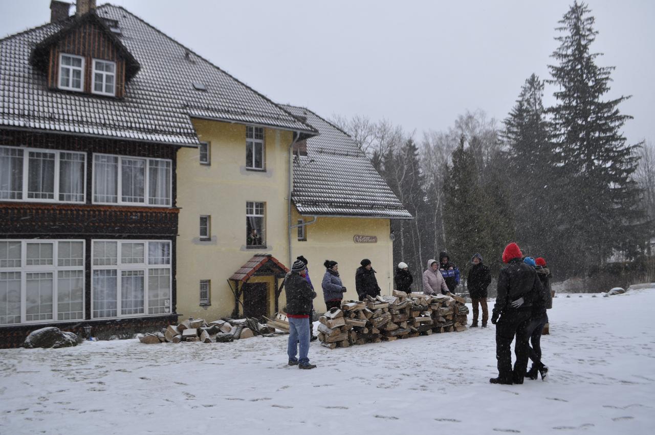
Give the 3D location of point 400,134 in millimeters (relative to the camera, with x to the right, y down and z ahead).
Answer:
(6899, -7764, 50656)

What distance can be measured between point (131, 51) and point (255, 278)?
32.3 ft

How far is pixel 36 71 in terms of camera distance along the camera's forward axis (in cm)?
1681

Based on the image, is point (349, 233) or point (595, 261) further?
point (595, 261)

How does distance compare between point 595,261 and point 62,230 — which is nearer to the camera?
point 62,230

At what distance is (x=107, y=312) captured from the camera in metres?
16.2

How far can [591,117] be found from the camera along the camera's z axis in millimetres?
37469

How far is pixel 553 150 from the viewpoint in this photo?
1549 inches

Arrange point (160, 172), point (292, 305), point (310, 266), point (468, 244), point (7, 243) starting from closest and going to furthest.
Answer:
point (292, 305)
point (7, 243)
point (160, 172)
point (310, 266)
point (468, 244)

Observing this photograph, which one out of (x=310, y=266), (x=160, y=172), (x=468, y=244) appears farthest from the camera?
(x=468, y=244)

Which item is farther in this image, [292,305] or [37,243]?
[37,243]

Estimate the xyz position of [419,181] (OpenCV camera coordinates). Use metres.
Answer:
(8.42, -3.31, 49.41)

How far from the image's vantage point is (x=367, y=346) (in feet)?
39.6

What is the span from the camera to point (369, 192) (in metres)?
24.0

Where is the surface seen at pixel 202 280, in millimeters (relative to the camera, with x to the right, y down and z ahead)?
(-4441, 2225, 19141)

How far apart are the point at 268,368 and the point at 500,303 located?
4392 millimetres

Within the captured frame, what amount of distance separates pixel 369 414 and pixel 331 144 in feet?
67.8

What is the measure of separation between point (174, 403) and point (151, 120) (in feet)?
39.7

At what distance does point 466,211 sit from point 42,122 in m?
23.5

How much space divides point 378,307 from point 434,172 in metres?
36.0

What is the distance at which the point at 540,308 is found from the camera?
7855mm

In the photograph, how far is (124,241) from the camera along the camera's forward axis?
16531 millimetres

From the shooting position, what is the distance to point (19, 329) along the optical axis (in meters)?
14.6
